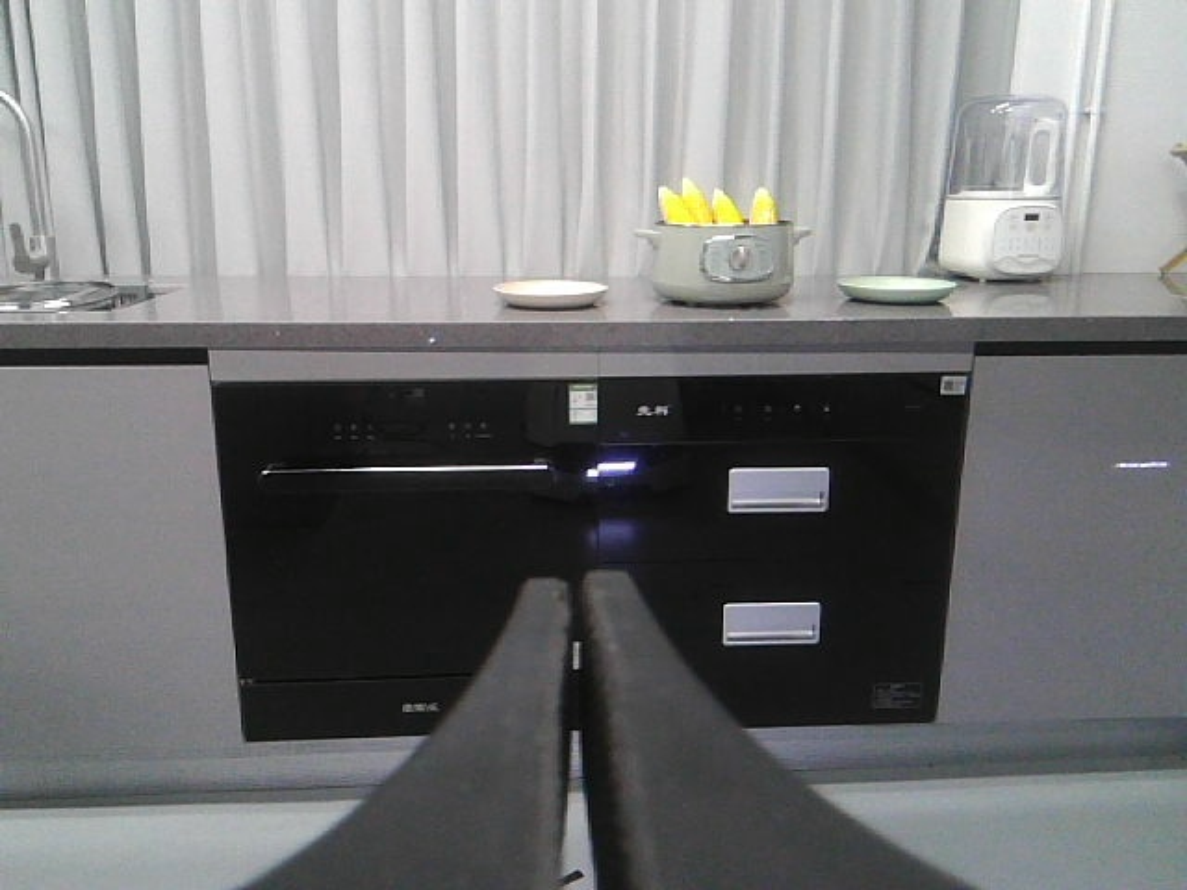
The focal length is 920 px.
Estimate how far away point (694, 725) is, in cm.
8.2
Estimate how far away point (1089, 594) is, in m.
1.571
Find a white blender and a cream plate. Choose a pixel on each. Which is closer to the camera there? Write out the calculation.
White blender: at (1002, 191), depth ≈ 185.9 cm
Cream plate: at (551, 290), depth ≈ 163.7 cm
Depths: 163.7 < 185.9
Closer: cream plate
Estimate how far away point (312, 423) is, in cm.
138.1
